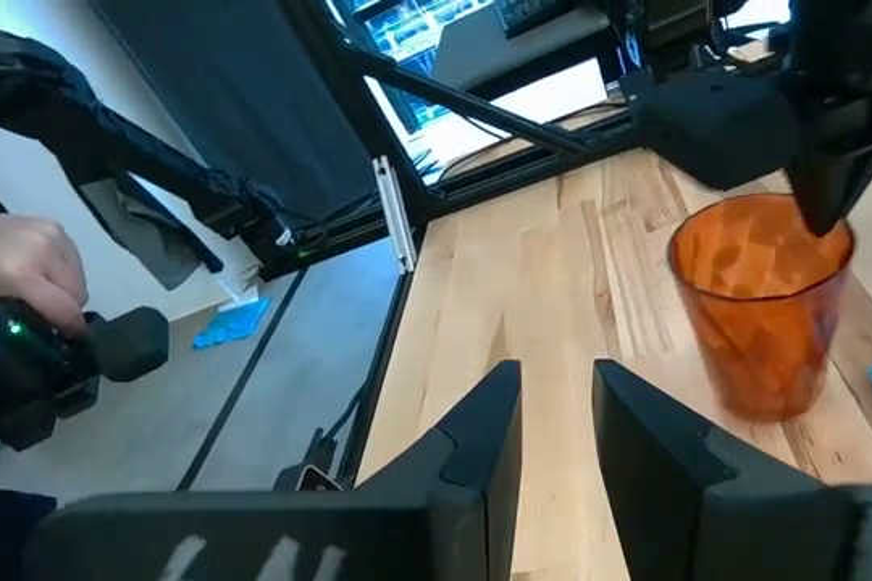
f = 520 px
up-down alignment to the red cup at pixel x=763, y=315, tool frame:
4.4 centimeters down
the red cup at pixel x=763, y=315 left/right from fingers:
11.0 centimeters right
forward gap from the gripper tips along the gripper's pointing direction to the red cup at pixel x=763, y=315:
14.0 centimeters
